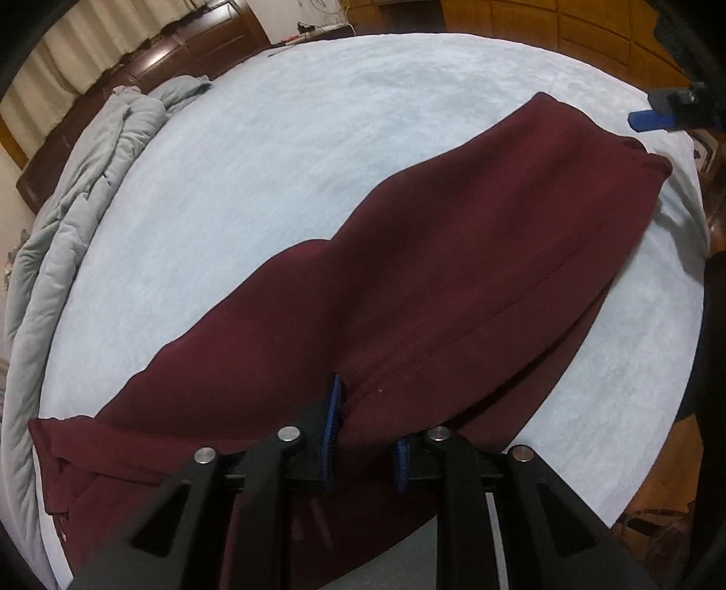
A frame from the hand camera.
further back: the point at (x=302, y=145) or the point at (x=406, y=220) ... The point at (x=302, y=145).
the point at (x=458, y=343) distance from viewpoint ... 10.7 cm.
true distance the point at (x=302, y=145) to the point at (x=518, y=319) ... 26.7 cm.
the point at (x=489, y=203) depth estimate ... 13.5 cm.
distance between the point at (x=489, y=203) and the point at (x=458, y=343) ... 8.3 cm.
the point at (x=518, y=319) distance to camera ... 10.6 cm.
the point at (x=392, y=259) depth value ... 13.4 cm.
